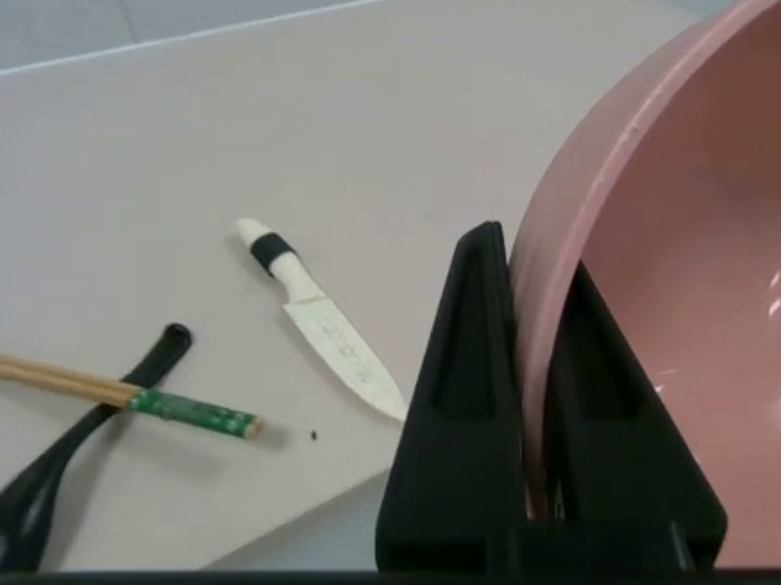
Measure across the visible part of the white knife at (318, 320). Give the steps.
True span ≈ 2.7 cm
Edges: (303, 333), (337, 307)
Span in the image = √((337 − 303)² + (333 − 307)²) = 43 px
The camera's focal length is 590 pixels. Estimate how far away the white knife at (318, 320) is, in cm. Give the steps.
Distance from the camera = focal length × true span / span in the image = 590 × 2.7 / 43 = 37.0 cm
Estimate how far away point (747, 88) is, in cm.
12.1
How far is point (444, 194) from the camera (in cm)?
48.7
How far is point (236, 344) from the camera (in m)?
0.368
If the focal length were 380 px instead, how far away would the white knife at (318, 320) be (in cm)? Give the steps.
Distance from the camera = focal length × true span / span in the image = 380 × 2.7 / 43 = 23.9 cm
